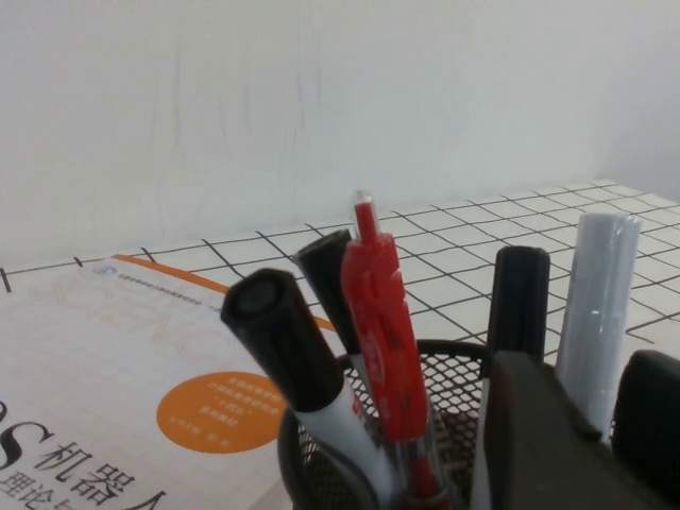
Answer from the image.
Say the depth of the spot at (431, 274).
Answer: ~48.7 centimetres
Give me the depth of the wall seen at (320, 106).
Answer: ~54.5 centimetres
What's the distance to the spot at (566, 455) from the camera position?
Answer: ~7.6 centimetres
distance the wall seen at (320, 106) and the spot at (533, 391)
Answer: ~47.7 centimetres
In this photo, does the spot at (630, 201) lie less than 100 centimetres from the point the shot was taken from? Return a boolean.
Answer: true
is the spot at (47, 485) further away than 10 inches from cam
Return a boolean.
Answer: false
